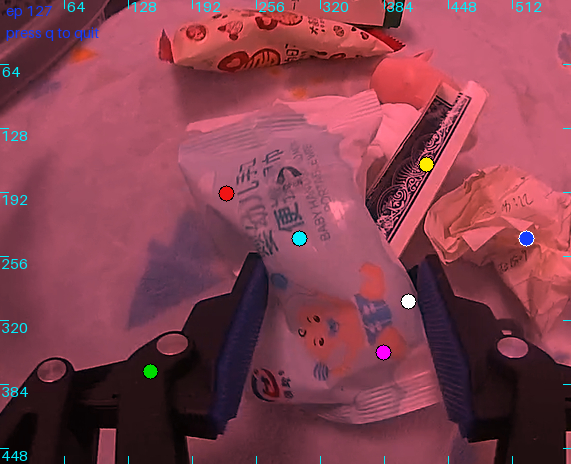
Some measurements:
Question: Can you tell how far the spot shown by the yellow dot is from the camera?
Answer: Estimated at 14.8 cm.

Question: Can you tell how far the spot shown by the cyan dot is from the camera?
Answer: Approximately 11.5 cm.

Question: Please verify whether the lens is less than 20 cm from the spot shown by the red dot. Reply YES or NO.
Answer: YES

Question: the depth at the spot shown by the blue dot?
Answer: Approximately 14.3 cm.

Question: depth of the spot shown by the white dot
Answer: Around 11.3 cm.

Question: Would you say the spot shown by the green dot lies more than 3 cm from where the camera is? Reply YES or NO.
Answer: YES

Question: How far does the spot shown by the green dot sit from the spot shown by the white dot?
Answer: roughly 7.2 cm

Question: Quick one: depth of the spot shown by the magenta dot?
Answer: Estimated at 11.1 cm.

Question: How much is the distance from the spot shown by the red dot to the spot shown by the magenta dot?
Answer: Around 6.7 cm, point to point.

